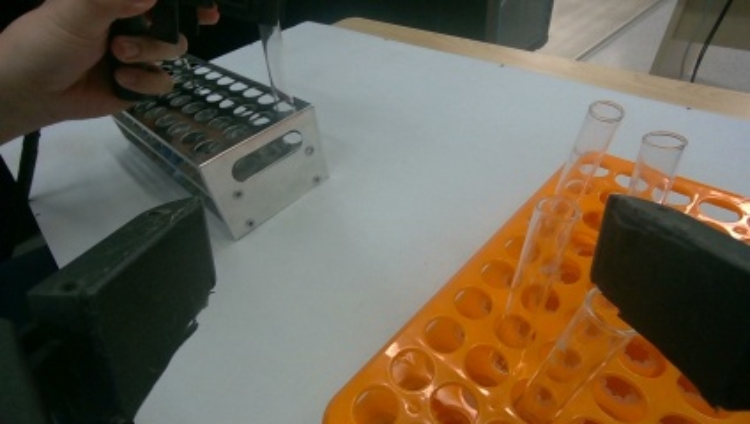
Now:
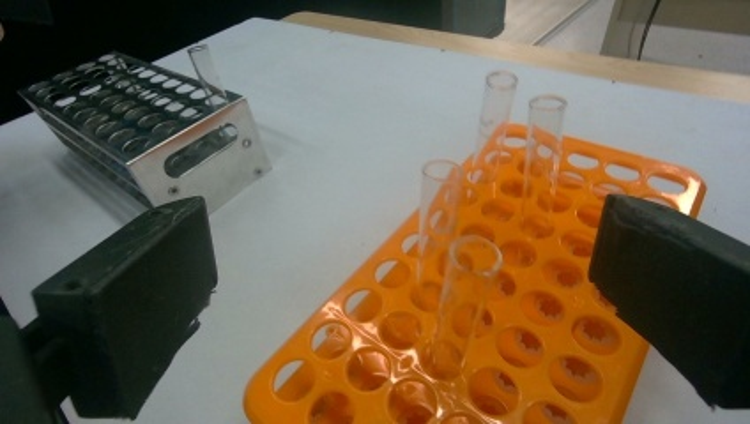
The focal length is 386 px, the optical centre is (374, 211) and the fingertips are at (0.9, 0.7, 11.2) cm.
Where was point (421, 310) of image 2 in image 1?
[507, 345]
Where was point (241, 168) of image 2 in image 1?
[301, 175]
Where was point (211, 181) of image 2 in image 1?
[273, 186]
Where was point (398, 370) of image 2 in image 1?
[488, 410]
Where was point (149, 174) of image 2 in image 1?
[218, 177]
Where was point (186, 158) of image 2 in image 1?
[252, 163]
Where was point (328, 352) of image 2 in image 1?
[409, 382]
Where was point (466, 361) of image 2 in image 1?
[564, 408]
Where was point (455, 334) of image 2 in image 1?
[549, 379]
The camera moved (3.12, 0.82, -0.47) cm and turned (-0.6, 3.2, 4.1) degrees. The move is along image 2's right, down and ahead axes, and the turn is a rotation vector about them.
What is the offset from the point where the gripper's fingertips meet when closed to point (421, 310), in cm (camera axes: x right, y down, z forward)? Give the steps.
Match in image 1: (507, 345)
Lens distortion: small
Without the rotation = (507, 345) rotated by (0.6, -3.2, -4.1) degrees = (492, 329)
Disparity in x = 492 - 421 = 71 px
Pixels from centre = 492 - 374 = 118 px
Depth = (focal length * move right - pixels from centre * move ahead) / disparity = (386 * 3.12 - 118 * (-0.47)) / 71 = (1204.32 - (-55.46)) / 71 = 1259.78 / 71 = 17.7 cm
Right of the camera = (x - centre x) * depth / focal length = (421 - 374) * 17.7 / 386 = 2.2 cm
Down from the camera = (y - centre y) * depth / focal length = (310 - 211) * 17.7 / 386 = 4.5 cm
Offset = (right, down, depth) - fingertips = (2.2, 4.5, 17.7) - (0.9, 0.7, 11.2) = (1.3, 3.8, 6.5) cm
Between the fingers? no
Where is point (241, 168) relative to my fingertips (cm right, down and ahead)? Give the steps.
Match in image 1: (301, 175)
Lens distortion: small
Without the rotation = (301, 175) rotated by (0.6, -3.2, -4.1) degrees = (276, 177)
Disparity in x = 276 - 241 = 35 px
Pixels from centre = 276 - 374 = -98 px
Depth = (focal length * move right - pixels from centre * move ahead) / disparity = (386 * 3.12 - (-98) * (-0.47)) / 35 = (1204.32 - 46.06) / 35 = 1158.26 / 35 = 33.1 cm
Right of the camera = (x - centre x) * depth / focal length = (241 - 374) * 33.1 / 386 = -11.4 cm
Down from the camera = (y - centre y) * depth / focal length = (168 - 211) * 33.1 / 386 = -3.7 cm
Offset = (right, down, depth) - fingertips = (-11.4, -3.7, 33.1) - (0.9, 0.7, 11.2) = (-12.3, -4.4, 21.9) cm
Between the fingers? no
